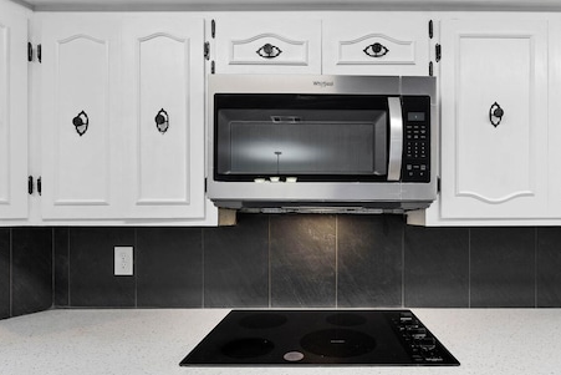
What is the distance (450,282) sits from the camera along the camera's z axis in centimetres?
177

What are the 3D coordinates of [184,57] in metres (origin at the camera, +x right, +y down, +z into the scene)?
(-0.33, -0.45, 1.57)

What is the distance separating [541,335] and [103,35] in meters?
1.83

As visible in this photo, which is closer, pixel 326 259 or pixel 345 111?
pixel 345 111

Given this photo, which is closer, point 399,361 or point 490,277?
point 399,361

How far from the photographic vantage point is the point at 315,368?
1.15 m

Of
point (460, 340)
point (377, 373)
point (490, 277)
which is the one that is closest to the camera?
point (377, 373)

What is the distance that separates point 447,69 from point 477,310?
990mm

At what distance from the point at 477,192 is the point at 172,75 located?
114 cm

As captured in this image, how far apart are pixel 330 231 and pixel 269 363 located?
29.0 inches

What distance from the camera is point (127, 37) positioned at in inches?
62.5

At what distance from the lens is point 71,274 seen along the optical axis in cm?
192

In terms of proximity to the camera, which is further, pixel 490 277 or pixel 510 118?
pixel 490 277

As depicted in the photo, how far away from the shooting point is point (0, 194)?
1502 millimetres

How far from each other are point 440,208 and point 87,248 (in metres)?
1.47

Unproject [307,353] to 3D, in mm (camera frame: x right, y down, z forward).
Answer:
(84, 502, 1279)

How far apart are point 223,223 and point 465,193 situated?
878 millimetres

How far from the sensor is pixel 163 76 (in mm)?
1571

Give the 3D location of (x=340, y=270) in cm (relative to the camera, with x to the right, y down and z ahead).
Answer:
(26, 36, 181)

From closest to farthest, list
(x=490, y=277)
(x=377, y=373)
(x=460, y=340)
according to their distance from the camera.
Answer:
(x=377, y=373)
(x=460, y=340)
(x=490, y=277)

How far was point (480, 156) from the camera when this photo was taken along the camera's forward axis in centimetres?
146

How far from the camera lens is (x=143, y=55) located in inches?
62.2

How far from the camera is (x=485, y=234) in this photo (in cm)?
177
